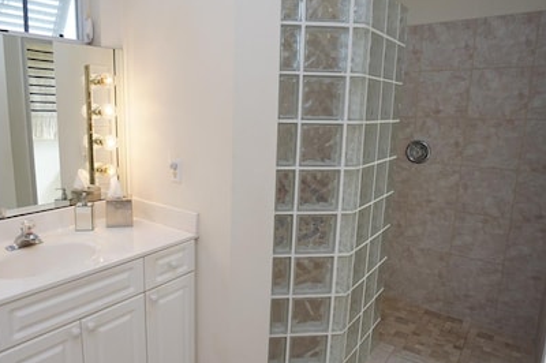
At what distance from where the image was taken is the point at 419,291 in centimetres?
301

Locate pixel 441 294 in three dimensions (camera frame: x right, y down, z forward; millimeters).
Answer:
(1164, 798, 2937)

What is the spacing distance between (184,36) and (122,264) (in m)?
1.02

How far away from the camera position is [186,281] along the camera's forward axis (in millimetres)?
1794

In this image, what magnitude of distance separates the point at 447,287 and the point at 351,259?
53.4 inches

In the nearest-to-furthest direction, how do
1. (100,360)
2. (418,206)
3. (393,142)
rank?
1. (100,360)
2. (393,142)
3. (418,206)

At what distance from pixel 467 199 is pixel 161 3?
7.40 ft

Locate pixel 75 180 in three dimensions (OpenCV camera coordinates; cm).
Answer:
(-102, 0, 189)

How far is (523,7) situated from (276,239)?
2017 millimetres

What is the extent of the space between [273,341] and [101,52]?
5.54 ft

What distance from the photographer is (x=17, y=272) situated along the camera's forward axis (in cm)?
147

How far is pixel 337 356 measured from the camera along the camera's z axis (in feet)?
6.53

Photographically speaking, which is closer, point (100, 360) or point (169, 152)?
point (100, 360)

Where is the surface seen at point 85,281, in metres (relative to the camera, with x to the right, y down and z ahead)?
(-0.68, 0.36, 1.33)

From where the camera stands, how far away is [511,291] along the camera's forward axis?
271cm

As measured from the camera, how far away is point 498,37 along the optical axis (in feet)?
8.42

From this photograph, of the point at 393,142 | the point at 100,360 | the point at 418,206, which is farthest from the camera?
the point at 418,206

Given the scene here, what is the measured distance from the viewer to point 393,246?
10.0ft

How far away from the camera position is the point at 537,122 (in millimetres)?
2519

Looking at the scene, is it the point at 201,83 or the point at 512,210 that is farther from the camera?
the point at 512,210

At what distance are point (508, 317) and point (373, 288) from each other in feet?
3.49

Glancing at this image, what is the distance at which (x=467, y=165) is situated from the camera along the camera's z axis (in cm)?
275

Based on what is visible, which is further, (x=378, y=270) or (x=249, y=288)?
(x=378, y=270)
